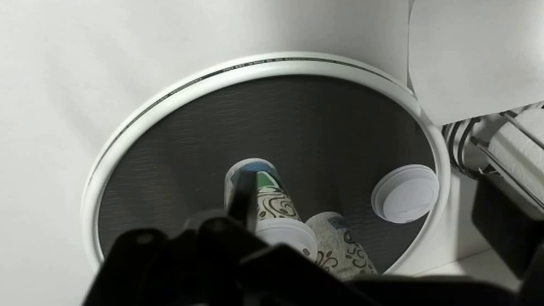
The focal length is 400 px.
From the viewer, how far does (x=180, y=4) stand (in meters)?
0.341

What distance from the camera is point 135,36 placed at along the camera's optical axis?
35.1cm

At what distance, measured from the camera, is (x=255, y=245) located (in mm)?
106

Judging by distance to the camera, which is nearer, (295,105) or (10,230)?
(295,105)

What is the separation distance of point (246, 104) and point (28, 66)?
0.189m

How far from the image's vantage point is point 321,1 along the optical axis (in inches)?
14.30

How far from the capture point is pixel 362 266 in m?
0.445

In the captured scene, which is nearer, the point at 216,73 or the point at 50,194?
the point at 216,73

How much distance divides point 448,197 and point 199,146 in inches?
13.15

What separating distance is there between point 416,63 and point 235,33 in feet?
0.633

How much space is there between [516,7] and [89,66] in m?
0.412

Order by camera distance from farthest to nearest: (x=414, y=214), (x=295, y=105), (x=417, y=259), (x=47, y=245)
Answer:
(x=417, y=259) > (x=414, y=214) > (x=47, y=245) > (x=295, y=105)

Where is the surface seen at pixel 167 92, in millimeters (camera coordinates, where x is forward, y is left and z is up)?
(379, 97, 56)

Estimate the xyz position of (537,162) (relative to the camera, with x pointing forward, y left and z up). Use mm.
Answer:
(400, -269, -9)

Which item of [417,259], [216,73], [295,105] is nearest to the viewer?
[216,73]

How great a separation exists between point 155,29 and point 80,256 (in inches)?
12.13

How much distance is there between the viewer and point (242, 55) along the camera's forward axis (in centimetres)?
37.9

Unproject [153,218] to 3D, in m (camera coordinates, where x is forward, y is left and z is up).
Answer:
(0.461, 0.133, -0.073)

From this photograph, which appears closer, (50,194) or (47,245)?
(50,194)

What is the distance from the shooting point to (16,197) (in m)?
0.434

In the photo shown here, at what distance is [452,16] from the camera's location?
39.1cm

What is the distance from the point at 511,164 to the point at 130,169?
40.5cm

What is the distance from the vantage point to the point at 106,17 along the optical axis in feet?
1.107
